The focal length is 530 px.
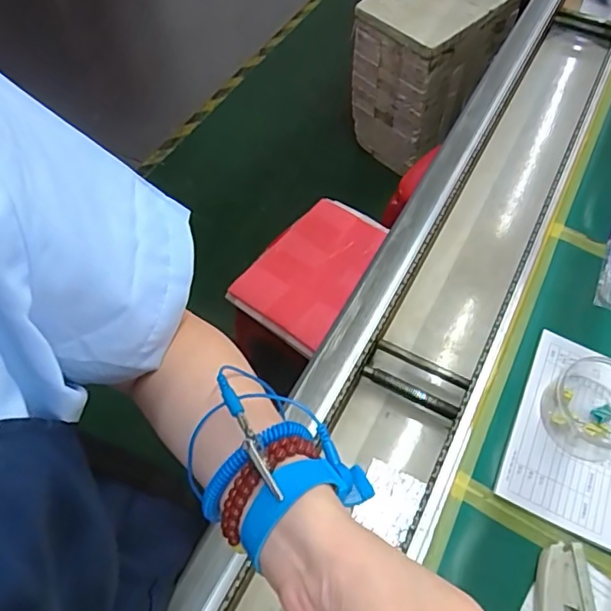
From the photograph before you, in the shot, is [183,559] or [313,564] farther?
[183,559]

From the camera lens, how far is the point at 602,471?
53.7 centimetres

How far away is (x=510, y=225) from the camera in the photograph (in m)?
0.844

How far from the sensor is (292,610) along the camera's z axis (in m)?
0.236

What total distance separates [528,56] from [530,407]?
658mm

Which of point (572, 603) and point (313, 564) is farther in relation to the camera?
point (572, 603)

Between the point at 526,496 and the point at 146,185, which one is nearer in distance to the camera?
the point at 146,185

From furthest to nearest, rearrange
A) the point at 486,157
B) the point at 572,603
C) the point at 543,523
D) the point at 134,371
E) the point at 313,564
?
the point at 486,157, the point at 543,523, the point at 572,603, the point at 134,371, the point at 313,564

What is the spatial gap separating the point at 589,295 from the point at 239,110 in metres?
1.887

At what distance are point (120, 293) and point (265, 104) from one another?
2.082 meters

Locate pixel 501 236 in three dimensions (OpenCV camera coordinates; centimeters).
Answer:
(32.5, -11.6, 83.6)

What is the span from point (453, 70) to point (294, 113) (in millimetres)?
859

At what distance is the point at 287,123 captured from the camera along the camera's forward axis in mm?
2163

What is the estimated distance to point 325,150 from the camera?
207.8 cm

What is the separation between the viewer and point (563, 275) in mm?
662

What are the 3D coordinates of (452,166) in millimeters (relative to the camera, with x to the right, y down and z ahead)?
(221, -207, 756)

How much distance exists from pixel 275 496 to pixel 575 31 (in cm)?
124.1

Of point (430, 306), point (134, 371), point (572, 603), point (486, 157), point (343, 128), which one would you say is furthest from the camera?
point (343, 128)

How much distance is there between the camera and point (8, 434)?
0.801 ft

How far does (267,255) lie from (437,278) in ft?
1.167

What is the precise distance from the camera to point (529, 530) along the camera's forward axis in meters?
0.518

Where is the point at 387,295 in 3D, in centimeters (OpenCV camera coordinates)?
(10.7, -1.4, 66.4)

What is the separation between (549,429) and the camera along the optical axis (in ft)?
1.840
